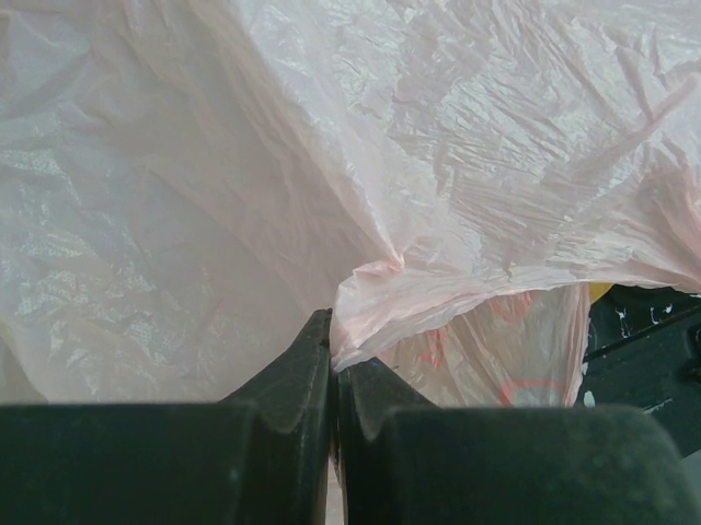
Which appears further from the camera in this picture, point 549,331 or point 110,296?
point 549,331

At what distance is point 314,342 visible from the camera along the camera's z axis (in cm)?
11.2

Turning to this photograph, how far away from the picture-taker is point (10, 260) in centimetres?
22.7

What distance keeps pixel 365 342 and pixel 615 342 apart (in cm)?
40.3

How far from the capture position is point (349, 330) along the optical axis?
0.347 ft

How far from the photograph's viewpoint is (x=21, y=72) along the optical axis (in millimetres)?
236

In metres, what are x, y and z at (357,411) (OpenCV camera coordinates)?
(0.001, 0.024, 0.075)

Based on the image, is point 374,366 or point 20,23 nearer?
point 374,366

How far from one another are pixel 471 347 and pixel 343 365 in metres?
0.208

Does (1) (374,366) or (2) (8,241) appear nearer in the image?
(1) (374,366)

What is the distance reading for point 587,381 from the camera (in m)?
0.418

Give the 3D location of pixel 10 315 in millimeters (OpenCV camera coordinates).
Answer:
(-161, 25, 218)

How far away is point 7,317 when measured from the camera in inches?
8.57

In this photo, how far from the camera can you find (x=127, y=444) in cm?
3.1

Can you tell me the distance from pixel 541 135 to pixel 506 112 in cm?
1.4

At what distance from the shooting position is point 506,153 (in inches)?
6.27

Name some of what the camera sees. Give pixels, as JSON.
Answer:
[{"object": "pink grocery bag", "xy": [213, 164]}]

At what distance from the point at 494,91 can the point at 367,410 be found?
0.433ft
